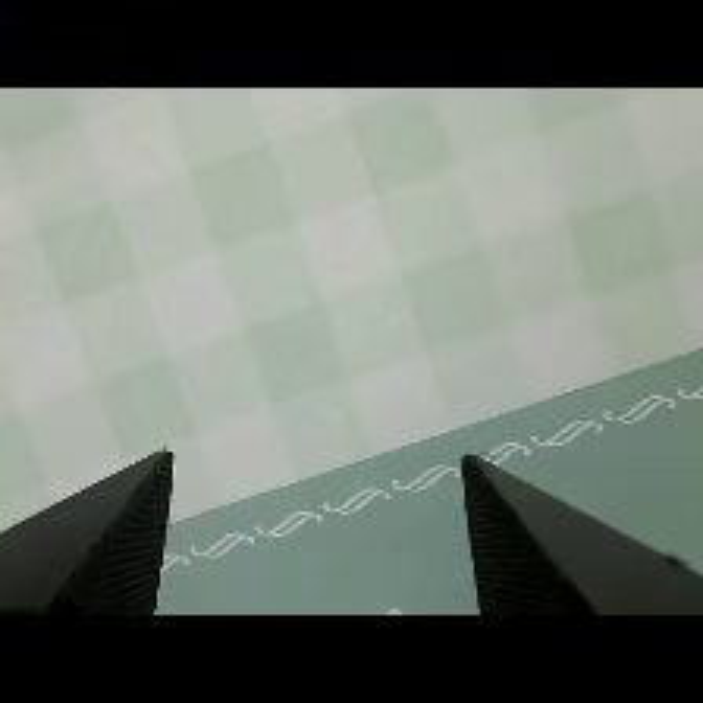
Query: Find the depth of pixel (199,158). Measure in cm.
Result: around 34.6 centimetres
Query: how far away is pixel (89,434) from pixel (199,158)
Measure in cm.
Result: around 14.1 centimetres
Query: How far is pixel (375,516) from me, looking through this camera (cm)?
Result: around 35.9 centimetres
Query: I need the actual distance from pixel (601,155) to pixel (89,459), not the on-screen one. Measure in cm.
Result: around 27.6 centimetres
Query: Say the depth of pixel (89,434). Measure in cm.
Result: around 36.2 centimetres
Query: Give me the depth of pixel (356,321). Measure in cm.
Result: around 34.9 centimetres
